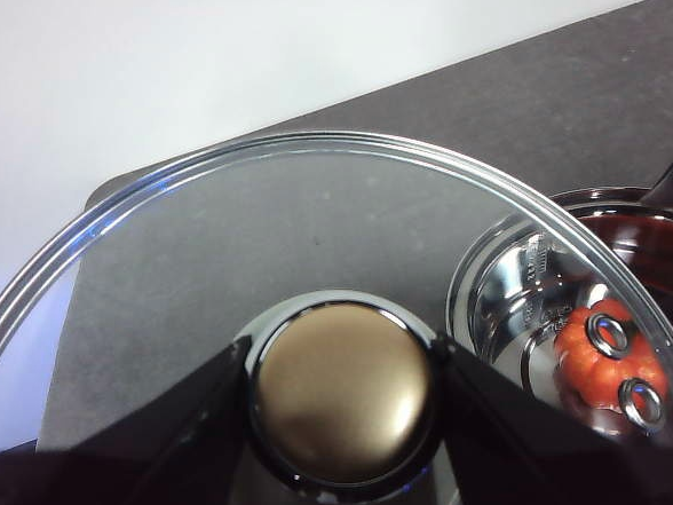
What's the distance to the surface at <507, 338> from the camera position?

About 399 millimetres from the camera.

How far away does the pumpkin sit from the point where this was shot?

Roughly 339 millimetres.

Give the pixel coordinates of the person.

I can't spot any person.

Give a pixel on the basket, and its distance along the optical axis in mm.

The camera can't see the basket from here.

